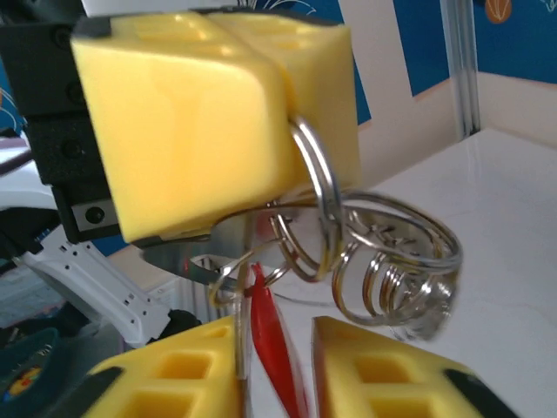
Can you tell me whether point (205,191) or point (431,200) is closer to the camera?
Point (205,191)

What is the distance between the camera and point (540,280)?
~18.6 in

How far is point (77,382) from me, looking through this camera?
~26.5 in

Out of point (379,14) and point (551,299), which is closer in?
Point (551,299)

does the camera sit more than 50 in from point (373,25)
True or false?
False

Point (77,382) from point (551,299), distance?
~32.5 in

